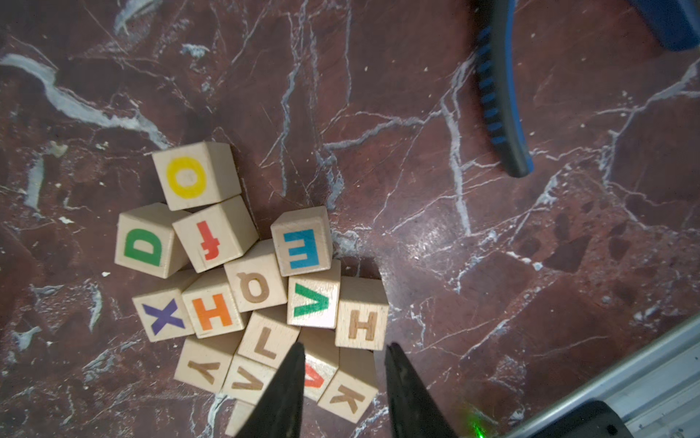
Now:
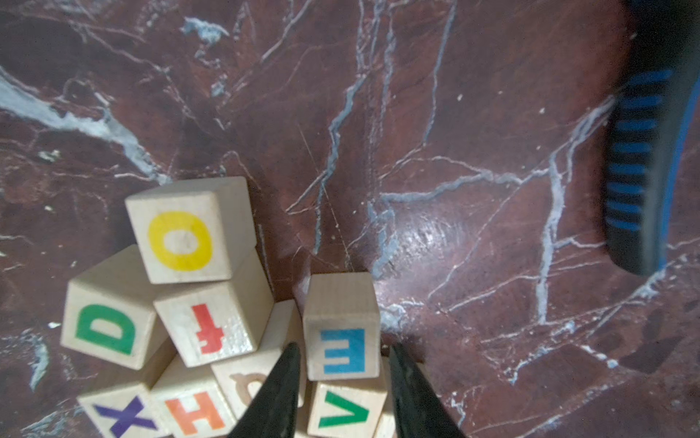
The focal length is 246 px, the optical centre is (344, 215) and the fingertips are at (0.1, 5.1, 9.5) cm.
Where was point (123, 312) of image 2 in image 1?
[153, 233]
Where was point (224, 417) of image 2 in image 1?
[232, 315]
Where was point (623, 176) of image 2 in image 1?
[486, 104]
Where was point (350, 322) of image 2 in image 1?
[303, 225]
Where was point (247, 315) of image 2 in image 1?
[234, 229]
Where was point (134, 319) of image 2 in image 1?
[160, 237]
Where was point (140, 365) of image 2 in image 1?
[166, 275]
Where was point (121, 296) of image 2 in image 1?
[151, 222]
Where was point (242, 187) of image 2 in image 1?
[226, 148]
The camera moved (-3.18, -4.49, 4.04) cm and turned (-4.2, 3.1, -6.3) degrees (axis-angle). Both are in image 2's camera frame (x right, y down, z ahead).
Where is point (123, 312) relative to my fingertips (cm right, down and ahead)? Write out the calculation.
In image 1: (153, 233)
Lens distortion: small
Without the rotation = (153, 233) rotated by (4.2, -3.1, 6.3) degrees = (131, 193)
Shift in y = 193 - 312 = -119 px
Pixels from centre = 193 - 215 = -22 px
Depth = (focal length * move down - pixels from centre * move ahead) / shift = (246 * (-4.49) - (-22) * 4.04) / (-119) = (-1104.54 - (-88.88)) / (-119) = -1015.66 / (-119) = 8.5 cm
Right of the camera: about -7.6 cm
Down from the camera: about 3.2 cm
Offset = (right, down, depth) - fingertips = (-7.6, 3.2, 8.5) - (0.1, 5.1, 9.5) = (-7.7, -1.9, -1.0) cm
Between the fingers? no
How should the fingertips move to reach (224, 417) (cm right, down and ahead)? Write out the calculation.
In image 1: (232, 315)
Lens distortion: small
Without the rotation = (232, 315) rotated by (4.2, -3.1, 6.3) degrees = (209, 284)
Shift in y = 284 - 417 = -133 px
Pixels from centre = 284 - 215 = 69 px
Depth = (focal length * move down - pixels from centre * move ahead) / shift = (246 * (-4.49) - 69 * 4.04) / (-133) = (-1104.54 - 278.76) / (-133) = -1383.3 / (-133) = 10.4 cm
Right of the camera: about -5.1 cm
Down from the camera: about 8.0 cm
Offset = (right, down, depth) - fingertips = (-5.1, 8.0, 10.4) - (0.1, 5.1, 9.5) = (-5.2, 2.9, 0.9) cm
Between the fingers? no
